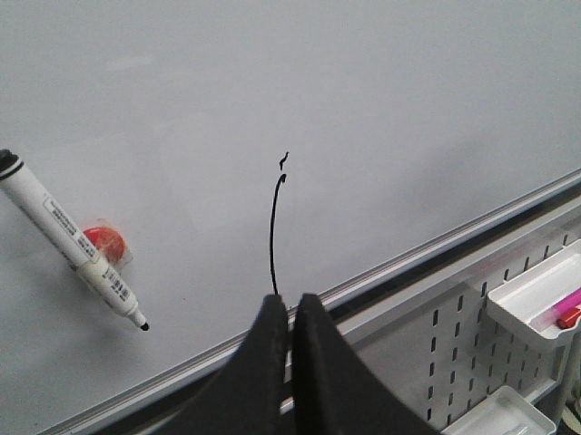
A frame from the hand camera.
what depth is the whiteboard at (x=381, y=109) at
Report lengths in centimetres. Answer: Roughly 34.2 centimetres from the viewpoint.
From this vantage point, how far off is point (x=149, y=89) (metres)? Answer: I'd say 0.250 metres.
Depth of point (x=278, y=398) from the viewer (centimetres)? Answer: It's 7.0 centimetres away.
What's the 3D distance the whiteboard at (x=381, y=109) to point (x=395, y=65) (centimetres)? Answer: About 3.3 centimetres apart.
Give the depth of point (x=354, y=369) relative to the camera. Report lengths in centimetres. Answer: I'd estimate 7.9 centimetres.
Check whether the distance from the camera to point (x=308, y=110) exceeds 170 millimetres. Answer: Yes
